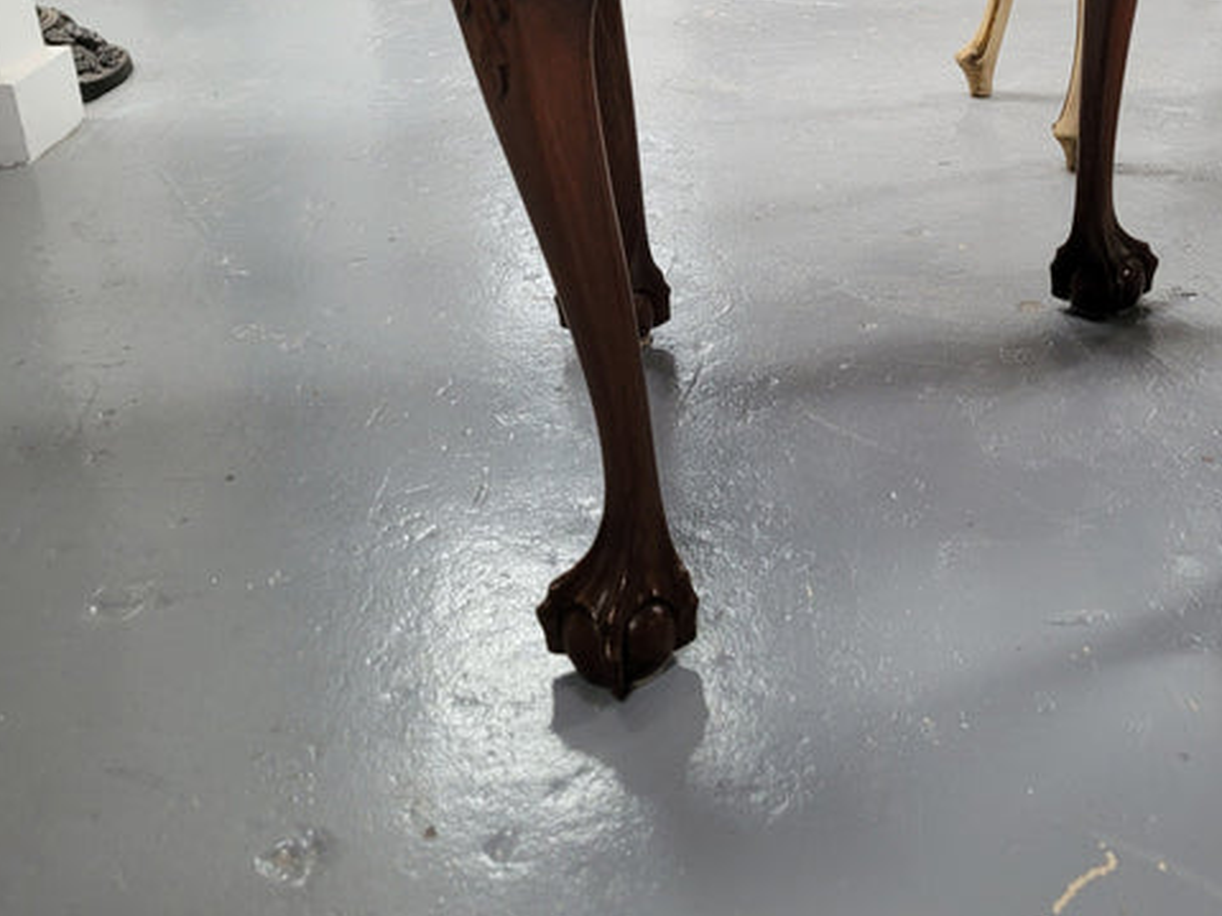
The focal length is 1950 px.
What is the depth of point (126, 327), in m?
1.468
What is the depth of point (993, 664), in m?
1.054
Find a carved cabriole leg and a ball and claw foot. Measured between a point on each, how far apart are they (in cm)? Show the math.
Carved cabriole leg: at (572, 179), depth ≈ 96.5 cm
Ball and claw foot: at (621, 613), depth ≈ 103.9 cm
Offset across the image ≈ 23.2 cm
Depth offset = 103.9 - 96.5 = 7.4 cm
Distance = √(offset across the image² + depth offset²) = √(23.2² + 7.4²) = 24.4 cm
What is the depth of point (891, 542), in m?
1.163
